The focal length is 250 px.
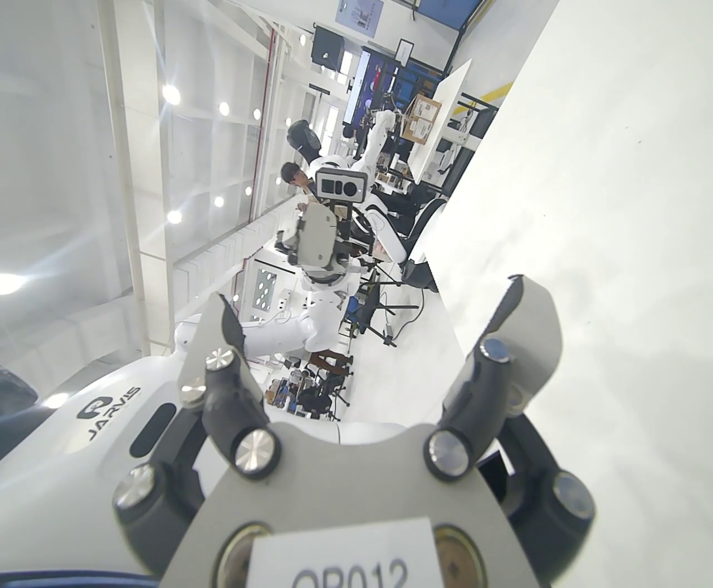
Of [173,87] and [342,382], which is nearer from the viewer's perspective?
[173,87]

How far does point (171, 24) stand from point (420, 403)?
4.334 m

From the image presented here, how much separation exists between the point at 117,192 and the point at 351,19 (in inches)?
141.75

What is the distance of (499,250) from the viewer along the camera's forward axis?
14.06 inches

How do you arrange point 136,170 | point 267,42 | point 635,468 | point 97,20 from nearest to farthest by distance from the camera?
1. point 635,468
2. point 97,20
3. point 136,170
4. point 267,42

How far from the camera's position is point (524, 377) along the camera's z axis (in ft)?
0.248

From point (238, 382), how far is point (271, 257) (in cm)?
562.1

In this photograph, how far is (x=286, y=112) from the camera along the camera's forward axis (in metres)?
4.803

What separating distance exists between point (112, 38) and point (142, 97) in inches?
17.27

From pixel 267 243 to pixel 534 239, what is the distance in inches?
226.11

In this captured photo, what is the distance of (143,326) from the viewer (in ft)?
11.753

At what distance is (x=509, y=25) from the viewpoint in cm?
226.6

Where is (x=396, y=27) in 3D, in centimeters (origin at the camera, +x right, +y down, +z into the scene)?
(31.1, -342.2, 341.7)

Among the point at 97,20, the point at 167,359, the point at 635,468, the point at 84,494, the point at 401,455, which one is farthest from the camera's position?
the point at 97,20

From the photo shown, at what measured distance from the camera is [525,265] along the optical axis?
29.5 cm

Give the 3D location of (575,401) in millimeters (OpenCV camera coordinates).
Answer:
(154, 97, 191)

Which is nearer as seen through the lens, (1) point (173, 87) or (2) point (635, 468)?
(2) point (635, 468)

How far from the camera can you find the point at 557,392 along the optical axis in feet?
0.678

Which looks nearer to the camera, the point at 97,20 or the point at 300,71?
the point at 97,20

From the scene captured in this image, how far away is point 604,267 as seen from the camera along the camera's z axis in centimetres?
20.4

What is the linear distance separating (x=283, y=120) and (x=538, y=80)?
18.418 ft

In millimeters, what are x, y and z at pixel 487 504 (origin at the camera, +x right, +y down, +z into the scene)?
(25, 51, 55)

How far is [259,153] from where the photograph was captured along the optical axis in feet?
15.526
